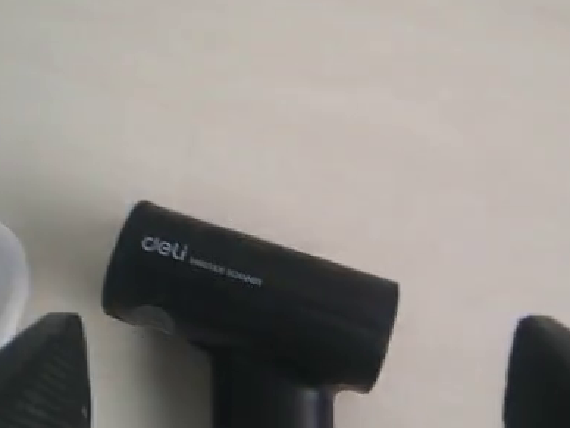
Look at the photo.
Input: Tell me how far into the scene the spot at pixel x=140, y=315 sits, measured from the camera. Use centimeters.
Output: 23.4 centimeters
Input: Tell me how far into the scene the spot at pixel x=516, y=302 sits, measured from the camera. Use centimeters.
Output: 29.0 centimeters
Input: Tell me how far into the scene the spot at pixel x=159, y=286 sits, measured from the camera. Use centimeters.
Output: 22.4 centimeters
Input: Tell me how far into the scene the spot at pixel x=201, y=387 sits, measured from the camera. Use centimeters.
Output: 28.3 centimeters
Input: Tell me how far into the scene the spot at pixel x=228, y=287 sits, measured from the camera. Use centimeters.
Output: 22.3 centimeters
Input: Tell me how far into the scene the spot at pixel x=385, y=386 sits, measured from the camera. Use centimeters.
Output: 28.1 centimeters
